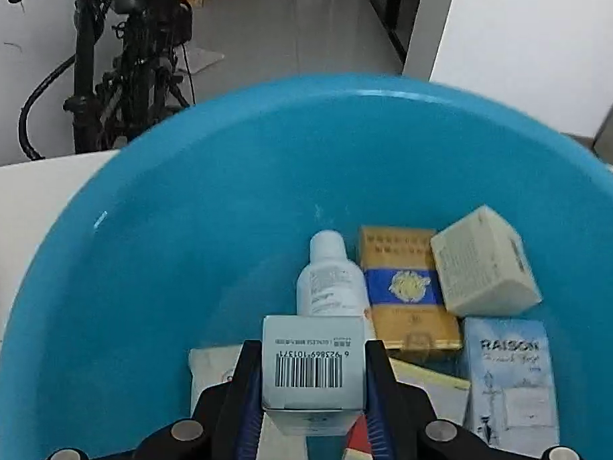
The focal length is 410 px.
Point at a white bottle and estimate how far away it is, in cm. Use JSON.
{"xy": [331, 279], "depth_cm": 21.4}
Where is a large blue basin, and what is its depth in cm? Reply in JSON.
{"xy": [153, 263], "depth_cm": 19.0}
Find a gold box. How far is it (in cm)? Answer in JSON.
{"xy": [404, 290], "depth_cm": 23.6}
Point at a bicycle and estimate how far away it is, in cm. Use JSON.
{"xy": [126, 62], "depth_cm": 93.6}
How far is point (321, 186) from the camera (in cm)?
25.2
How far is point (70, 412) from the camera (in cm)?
12.3
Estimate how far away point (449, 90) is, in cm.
24.0
